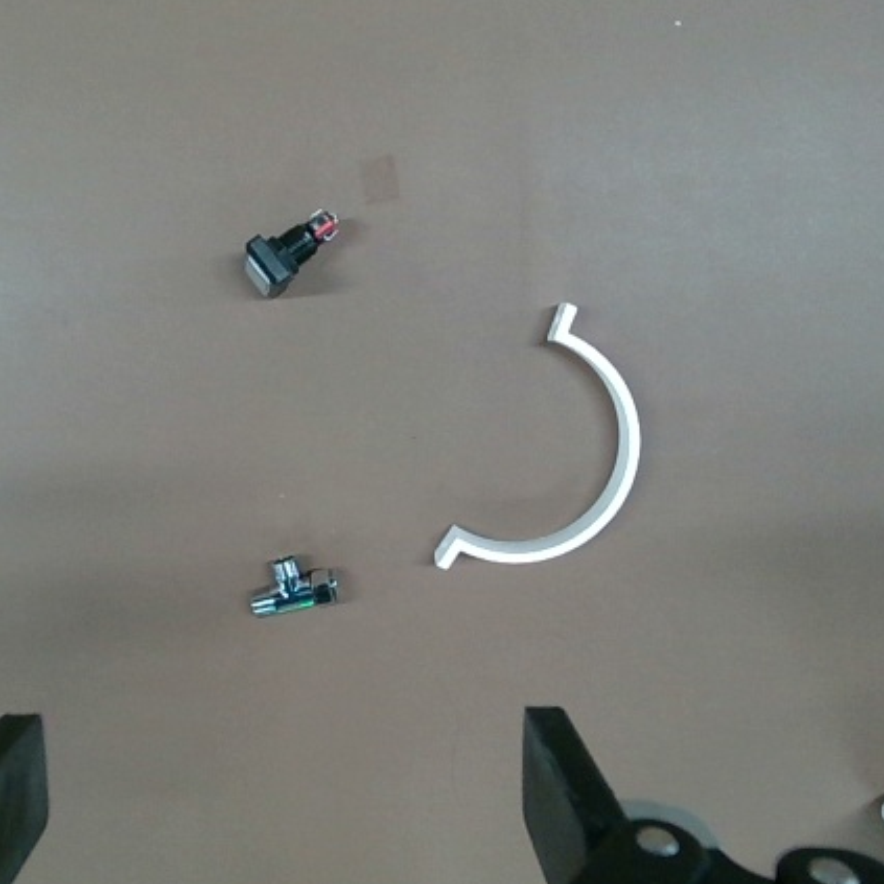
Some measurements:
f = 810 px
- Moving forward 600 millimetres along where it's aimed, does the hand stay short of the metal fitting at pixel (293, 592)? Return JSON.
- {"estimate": false}
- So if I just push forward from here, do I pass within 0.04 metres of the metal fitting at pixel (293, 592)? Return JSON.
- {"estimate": false}
